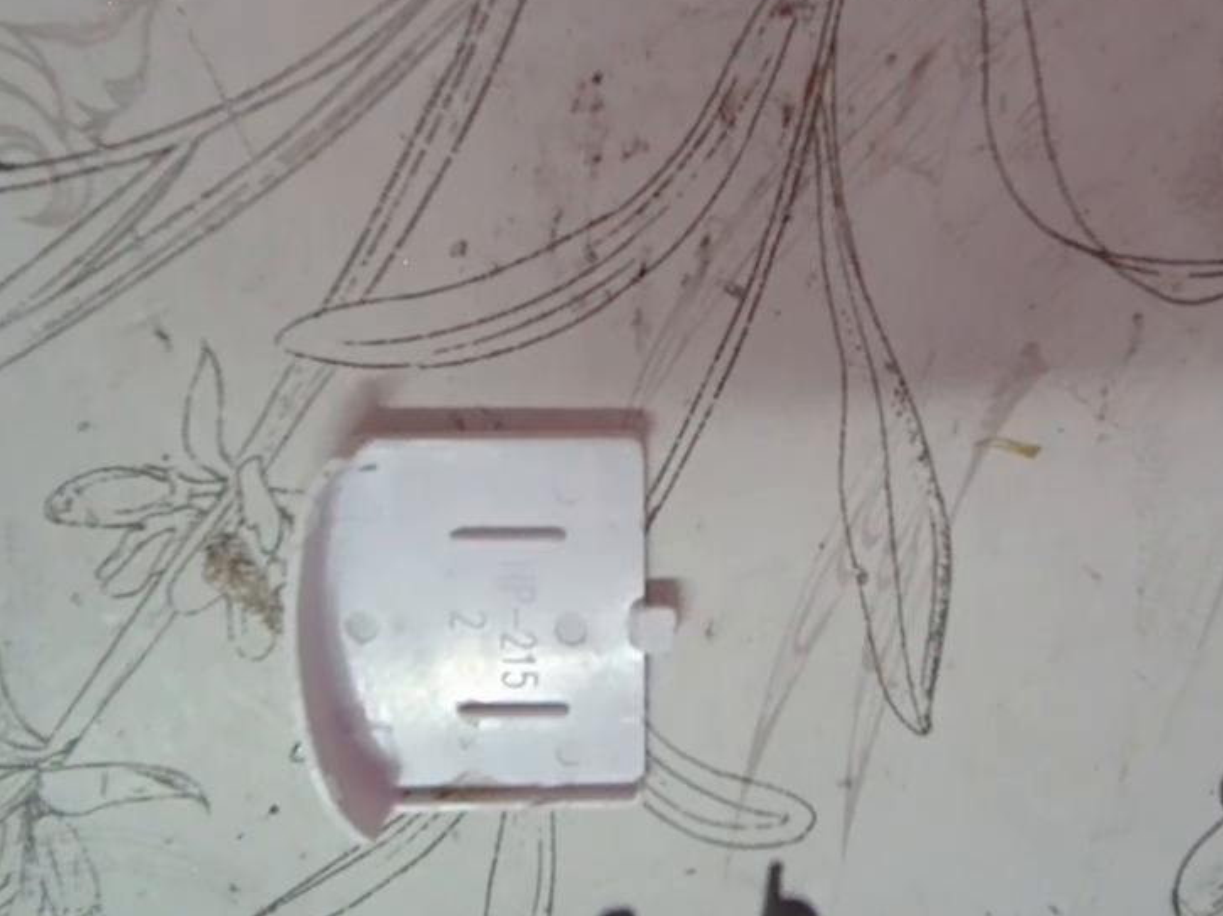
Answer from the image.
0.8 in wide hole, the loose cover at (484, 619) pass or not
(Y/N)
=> N.
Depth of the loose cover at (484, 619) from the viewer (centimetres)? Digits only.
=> 14.7
